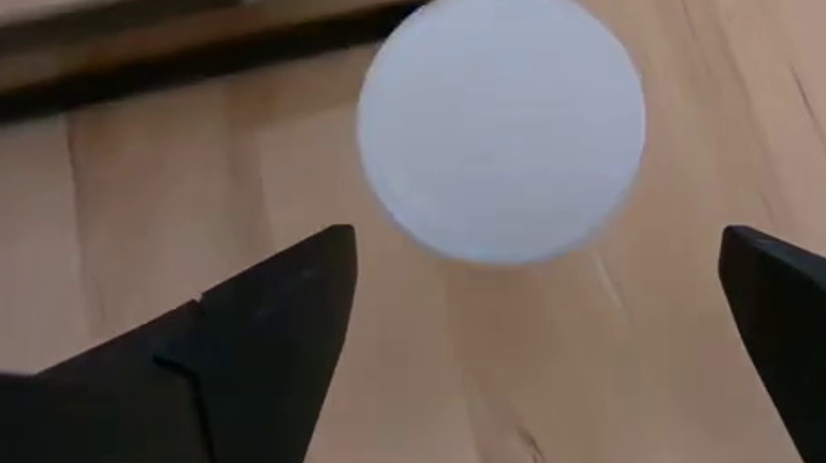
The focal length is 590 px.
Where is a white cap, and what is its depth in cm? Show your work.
Location: (500, 107)
Endpoints: (357, 124), (643, 124)
Size in pixels = 643 - 357 = 286 px
Physical size ≈ 4.1 cm
Depth = focal length · physical size / size in pixels = 590 · 4.1 / 286 = 8.5 cm
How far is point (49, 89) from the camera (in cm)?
14.5
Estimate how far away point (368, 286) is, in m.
0.14
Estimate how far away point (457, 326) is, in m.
0.14
